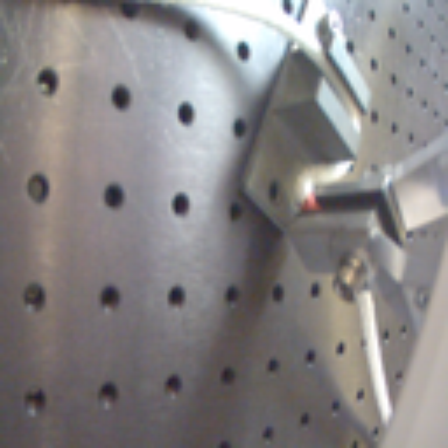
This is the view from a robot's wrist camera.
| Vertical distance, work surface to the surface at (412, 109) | 0 cm |
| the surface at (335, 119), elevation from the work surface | 3 cm |
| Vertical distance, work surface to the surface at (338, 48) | 3 cm |
